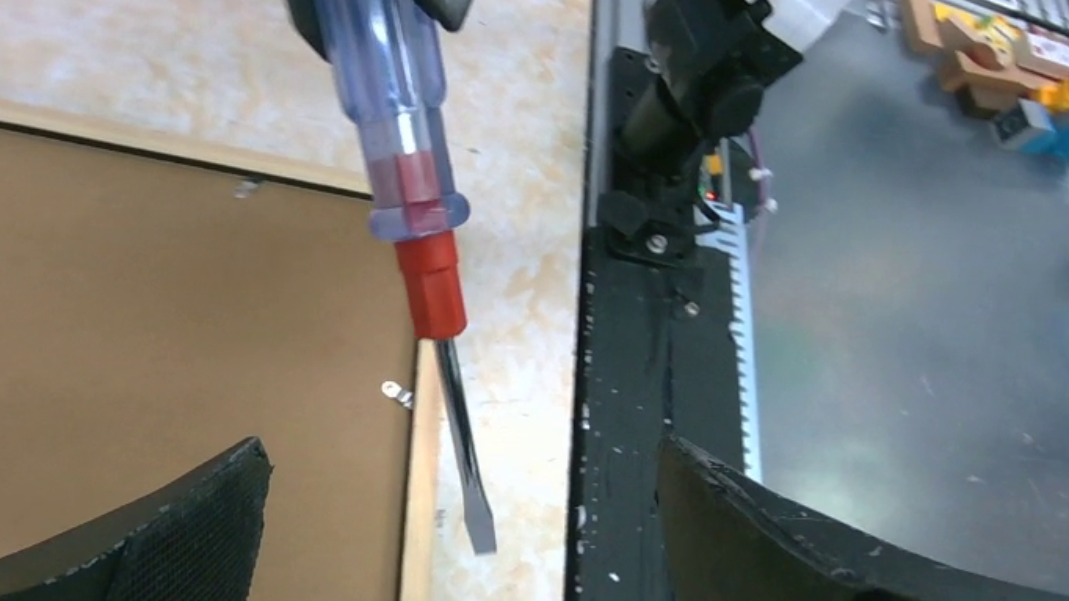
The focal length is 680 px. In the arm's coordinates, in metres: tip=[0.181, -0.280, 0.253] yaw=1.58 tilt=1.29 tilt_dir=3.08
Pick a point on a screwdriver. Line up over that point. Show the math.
Screwdriver: pixel (380, 32)
Spot straight below the gripper: (363, 575)
Gap right in the image: about -0.027 m (as if seen from straight overhead; perspective puts the point's pixel right of the landing spot)
Gap up in the image: about 0.061 m
Image right, in the arm's axes = (cos(yaw), sin(yaw)) = (cos(1.58), sin(1.58)) = (-0.009, 1.000)
Image up, in the arm's axes = (-sin(yaw), cos(yaw)) = (-1.000, -0.009)
Move = gap right * image right + gap up * image up = -0.027 * (-0.009, 1.000) + 0.061 * (-1.000, -0.009) = (-0.061, -0.028) m
Target = tip + move = (0.181, -0.280) + (-0.061, -0.028) = (0.120, -0.308) m
Distance to move = sqrt((-0.061)^2 + (-0.028)^2) = 0.067 m
Lined up already (within 0.02 m)? 0.067 >= 0.02, so no
